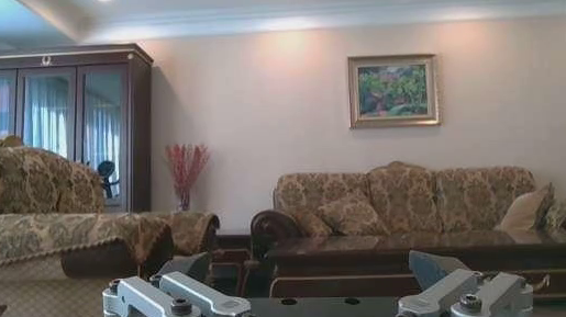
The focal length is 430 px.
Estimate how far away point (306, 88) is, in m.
3.88
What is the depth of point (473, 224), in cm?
323.1
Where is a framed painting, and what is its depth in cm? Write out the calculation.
Position in the image: (395, 91)
Edges: (350, 93), (439, 89)
Span in the image = sqrt((439 - 350)^2 + (93 - 89)^2) = 89 px
Actual span: about 77.9 cm
Distance = focal length * actual span / span in the image = 430 * 77.9 / 89 = 376.4 cm
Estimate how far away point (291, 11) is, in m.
3.94
